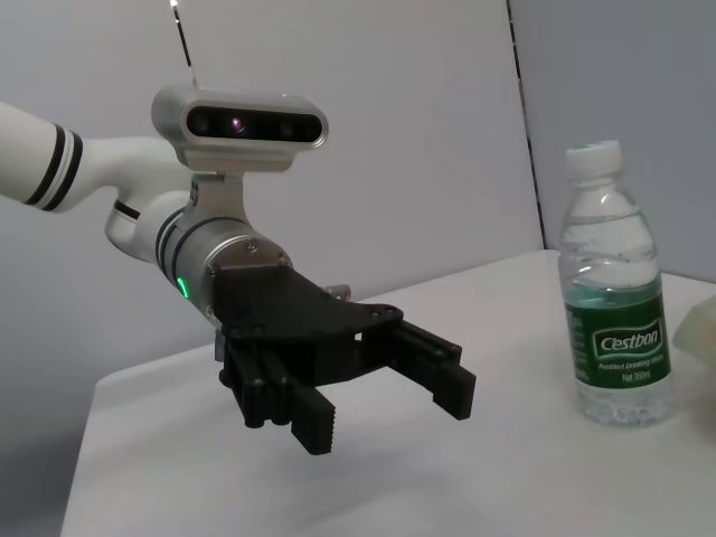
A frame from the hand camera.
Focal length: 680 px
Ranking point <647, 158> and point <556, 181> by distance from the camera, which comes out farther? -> point <556, 181>
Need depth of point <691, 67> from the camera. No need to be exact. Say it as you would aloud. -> sixty-one centimetres
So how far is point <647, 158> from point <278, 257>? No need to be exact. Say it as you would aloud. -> forty-eight centimetres
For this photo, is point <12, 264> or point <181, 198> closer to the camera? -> point <181, 198>
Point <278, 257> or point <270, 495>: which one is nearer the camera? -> point <278, 257>
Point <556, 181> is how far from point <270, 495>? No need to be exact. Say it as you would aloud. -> fifty-eight centimetres
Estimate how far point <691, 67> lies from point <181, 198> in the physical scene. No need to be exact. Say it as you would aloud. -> forty-six centimetres
